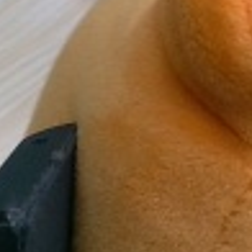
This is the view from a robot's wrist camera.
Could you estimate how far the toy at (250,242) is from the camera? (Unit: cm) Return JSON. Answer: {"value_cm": 7.2}
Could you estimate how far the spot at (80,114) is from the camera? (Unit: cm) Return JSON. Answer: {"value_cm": 9.1}
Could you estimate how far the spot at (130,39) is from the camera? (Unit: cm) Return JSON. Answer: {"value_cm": 8.6}
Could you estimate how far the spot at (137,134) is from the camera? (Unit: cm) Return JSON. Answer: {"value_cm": 8.0}
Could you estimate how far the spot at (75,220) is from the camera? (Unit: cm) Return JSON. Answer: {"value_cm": 8.7}
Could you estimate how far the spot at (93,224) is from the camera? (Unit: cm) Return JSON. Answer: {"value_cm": 8.3}
